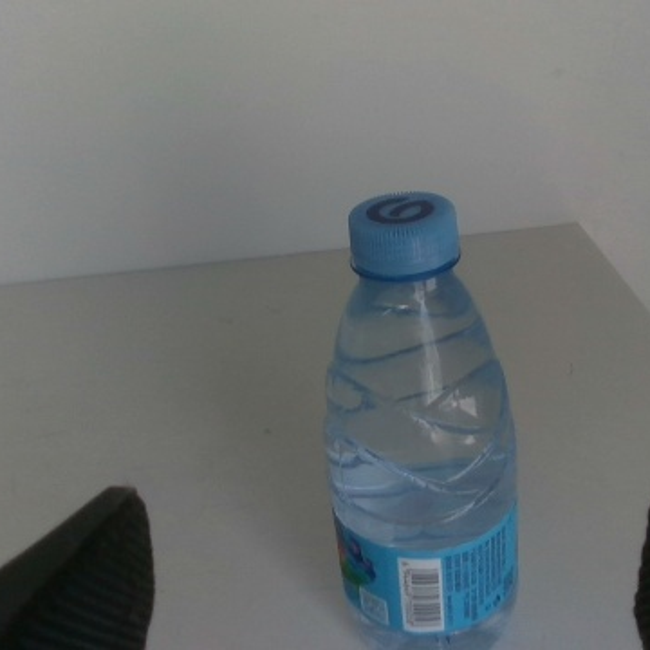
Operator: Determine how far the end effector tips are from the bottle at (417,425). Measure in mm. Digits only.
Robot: 127
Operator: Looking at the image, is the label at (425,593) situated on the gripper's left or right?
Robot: right
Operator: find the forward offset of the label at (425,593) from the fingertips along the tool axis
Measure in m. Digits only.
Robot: 0.120
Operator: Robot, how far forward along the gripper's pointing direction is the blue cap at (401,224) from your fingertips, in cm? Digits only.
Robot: 12.1
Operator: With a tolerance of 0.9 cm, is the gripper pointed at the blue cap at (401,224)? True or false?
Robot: False.
